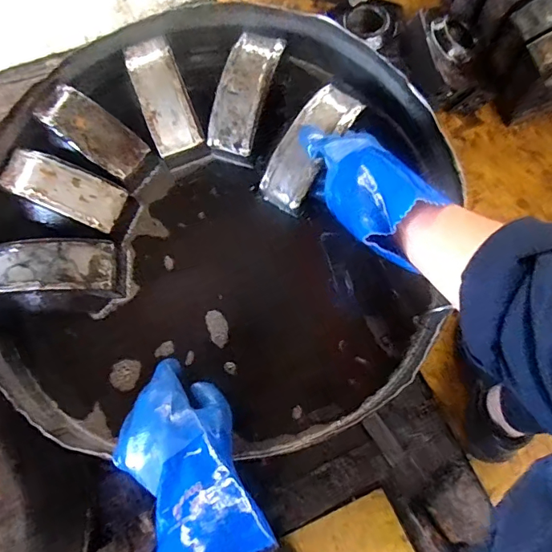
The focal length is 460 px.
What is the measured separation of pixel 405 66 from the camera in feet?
2.916

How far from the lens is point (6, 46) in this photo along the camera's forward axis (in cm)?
102.3

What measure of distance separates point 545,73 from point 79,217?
0.779 meters

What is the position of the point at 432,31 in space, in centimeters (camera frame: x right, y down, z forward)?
(28.4, -44.3, 83.7)

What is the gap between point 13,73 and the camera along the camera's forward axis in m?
0.974

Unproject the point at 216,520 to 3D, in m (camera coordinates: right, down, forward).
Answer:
(-0.047, 0.192, 0.364)

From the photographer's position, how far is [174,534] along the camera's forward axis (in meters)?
0.374

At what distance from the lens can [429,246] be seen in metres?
0.404

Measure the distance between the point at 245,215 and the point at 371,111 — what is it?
0.224 meters

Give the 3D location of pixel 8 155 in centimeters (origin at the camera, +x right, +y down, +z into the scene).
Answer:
(-33.1, -14.9, 57.1)

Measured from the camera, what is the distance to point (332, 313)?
26.16 inches

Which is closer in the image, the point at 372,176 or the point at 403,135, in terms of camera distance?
the point at 372,176

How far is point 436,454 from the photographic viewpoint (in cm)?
77.8

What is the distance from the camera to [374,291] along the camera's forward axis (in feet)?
2.320

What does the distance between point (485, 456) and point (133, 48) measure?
79.3 centimetres

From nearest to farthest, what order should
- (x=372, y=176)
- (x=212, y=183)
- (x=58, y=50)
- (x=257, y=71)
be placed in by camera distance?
1. (x=372, y=176)
2. (x=257, y=71)
3. (x=212, y=183)
4. (x=58, y=50)

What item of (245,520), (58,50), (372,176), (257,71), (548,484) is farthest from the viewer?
(58,50)

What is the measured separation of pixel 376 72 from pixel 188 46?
25.9 centimetres

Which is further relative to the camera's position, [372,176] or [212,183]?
[212,183]

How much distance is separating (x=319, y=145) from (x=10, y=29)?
934 millimetres

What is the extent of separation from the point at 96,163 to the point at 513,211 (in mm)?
737

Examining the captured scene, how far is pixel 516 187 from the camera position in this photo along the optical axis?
2.896 ft

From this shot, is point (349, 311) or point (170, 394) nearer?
point (170, 394)
